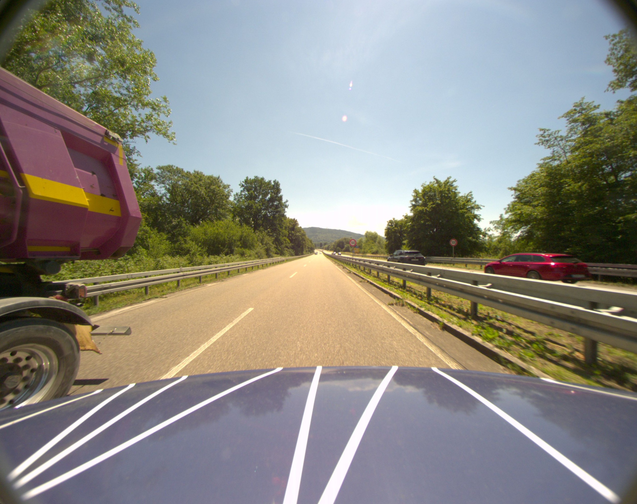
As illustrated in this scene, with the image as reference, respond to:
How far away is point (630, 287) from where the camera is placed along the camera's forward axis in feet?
24.1

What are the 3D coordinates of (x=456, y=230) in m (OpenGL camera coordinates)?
(18.14, 3.17, -29.79)

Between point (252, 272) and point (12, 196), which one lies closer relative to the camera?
point (12, 196)

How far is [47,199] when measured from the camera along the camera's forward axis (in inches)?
83.1

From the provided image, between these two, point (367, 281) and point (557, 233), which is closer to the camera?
point (367, 281)

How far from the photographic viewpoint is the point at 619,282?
7.49 metres

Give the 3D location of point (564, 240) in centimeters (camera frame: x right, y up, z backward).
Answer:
(1634, 96, -1495)

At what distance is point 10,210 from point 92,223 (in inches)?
23.7

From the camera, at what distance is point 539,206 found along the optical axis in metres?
14.9

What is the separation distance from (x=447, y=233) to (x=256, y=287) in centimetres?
2864

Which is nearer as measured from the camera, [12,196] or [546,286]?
[12,196]

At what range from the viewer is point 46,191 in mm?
2107

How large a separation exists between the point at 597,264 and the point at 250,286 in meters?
14.2

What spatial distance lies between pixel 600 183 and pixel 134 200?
24258 millimetres

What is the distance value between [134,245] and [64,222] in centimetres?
102

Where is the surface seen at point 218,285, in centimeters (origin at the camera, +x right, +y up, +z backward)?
(-572, -171, -1259)

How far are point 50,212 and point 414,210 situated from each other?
35.9 meters

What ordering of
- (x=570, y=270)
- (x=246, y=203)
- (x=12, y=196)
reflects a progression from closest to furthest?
(x=12, y=196)
(x=570, y=270)
(x=246, y=203)

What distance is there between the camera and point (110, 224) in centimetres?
284

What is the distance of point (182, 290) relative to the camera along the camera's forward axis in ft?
34.7

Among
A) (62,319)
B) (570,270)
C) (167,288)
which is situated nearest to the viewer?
(62,319)

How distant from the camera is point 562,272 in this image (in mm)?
9133

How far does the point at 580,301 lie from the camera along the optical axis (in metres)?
7.67
